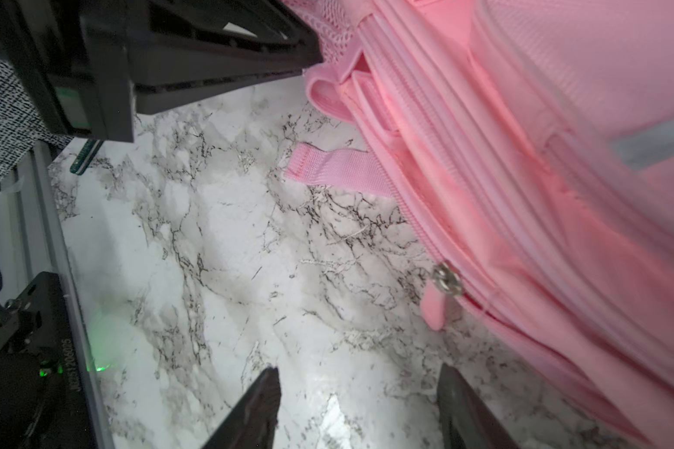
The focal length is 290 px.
Q1. How far must the jaws travel forward to reach the level of the silver zip slider @ (x=446, y=279)? Answer in mm. Answer in JSON.
A1. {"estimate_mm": 29}

Q2. On which side, left or right, of the fingers is the silver zip slider @ (x=446, y=279)? Answer in JSON.
A2. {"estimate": "right"}

Q3. How much up-down offset separates the silver zip slider @ (x=446, y=279) from the TCP's approach line in the tool frame? Answer in mm. Answer in JSON. Positive means up.
A3. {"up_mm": 19}

